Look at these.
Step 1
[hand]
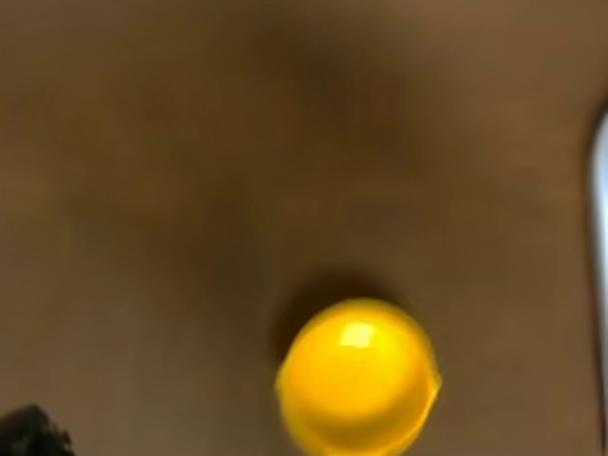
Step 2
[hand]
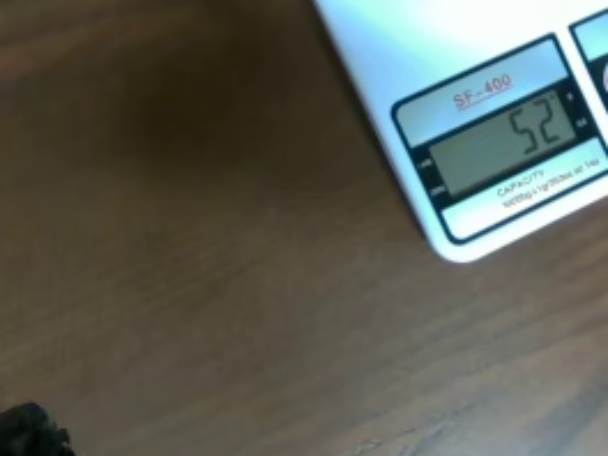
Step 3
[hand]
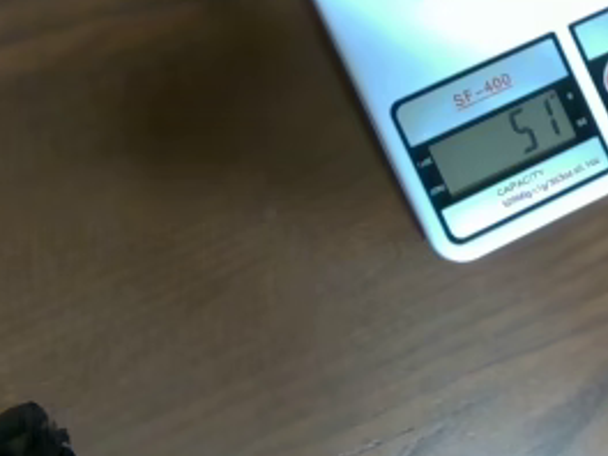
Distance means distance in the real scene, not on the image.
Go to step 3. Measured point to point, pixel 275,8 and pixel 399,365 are 0.14 metres apart.
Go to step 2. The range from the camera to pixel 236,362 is 0.28 metres.
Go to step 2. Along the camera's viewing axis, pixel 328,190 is 0.28 metres out.
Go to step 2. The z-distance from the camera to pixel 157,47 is 0.30 metres.
